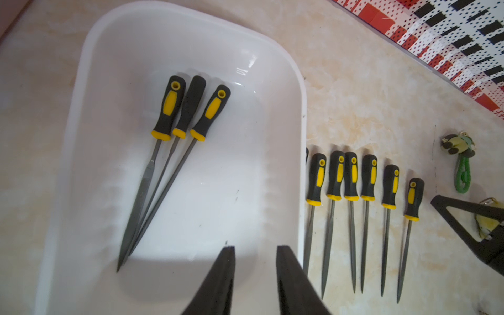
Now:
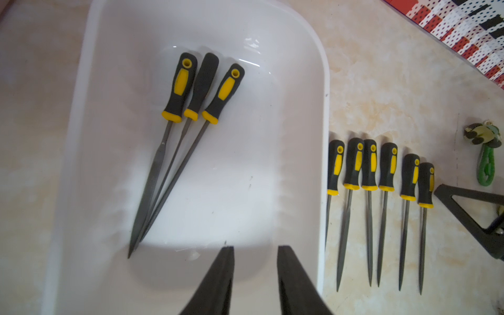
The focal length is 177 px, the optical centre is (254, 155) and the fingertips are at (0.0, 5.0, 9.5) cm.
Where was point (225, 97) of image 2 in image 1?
[211, 116]
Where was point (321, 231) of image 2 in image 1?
[299, 243]
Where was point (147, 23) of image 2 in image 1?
[137, 50]
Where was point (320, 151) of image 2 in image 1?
[299, 166]
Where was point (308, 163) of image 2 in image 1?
[288, 178]
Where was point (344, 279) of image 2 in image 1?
[328, 286]
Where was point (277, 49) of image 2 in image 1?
[260, 72]
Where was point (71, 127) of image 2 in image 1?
[64, 148]
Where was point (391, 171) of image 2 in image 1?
[371, 181]
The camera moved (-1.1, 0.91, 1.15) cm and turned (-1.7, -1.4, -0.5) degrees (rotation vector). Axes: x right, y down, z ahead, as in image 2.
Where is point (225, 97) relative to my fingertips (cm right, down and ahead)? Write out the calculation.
Same point in image 1: (211, 116)
Lens distortion: small
With the camera's turn undone = (211, 116) rotated by (1.7, 1.4, 0.5) degrees = (216, 110)
Shift in y = 110 - 97 = 13 px
Pixels from centre = 110 - 155 = -45 px
Depth = (focal length * move down - pixels from centre * move ahead) / shift = (177 * 0.91 - (-45) * 1.15) / 13 = (161.07 - (-51.75)) / 13 = 212.82 / 13 = 16.4 cm
Right of the camera ~ -2.7 cm
Down from the camera ~ -5.0 cm
From the fingertips = (right, down, depth) - fingertips = (-2.7, -5.0, 16.4) - (0.0, 5.0, 9.5) = (-2.7, -10.0, 6.9) cm
If I closed now, would that point be between the fingertips? no
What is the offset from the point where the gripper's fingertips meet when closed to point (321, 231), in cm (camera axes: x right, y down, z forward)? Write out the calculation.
Same point in image 1: (299, 243)
Lens distortion: small
With the camera's turn undone = (299, 243) rotated by (1.7, 1.4, 0.5) degrees = (302, 237)
Shift in x = 302 - 321 = -19 px
Pixels from centre = 302 - 254 = 48 px
Depth = (focal length * move right - pixels from centre * move ahead) / shift = (177 * (-1.1) - 48 * 1.15) / (-19) = (-194.7 - 55.2) / (-19) = -249.9 / (-19) = 13.2 cm
Right of the camera ~ 5.0 cm
Down from the camera ~ 5.3 cm
From the fingertips = (right, down, depth) - fingertips = (5.0, 5.3, 13.2) - (0.0, 5.0, 9.5) = (5.0, 0.3, 3.7) cm
If I closed now, would that point be between the fingertips? no
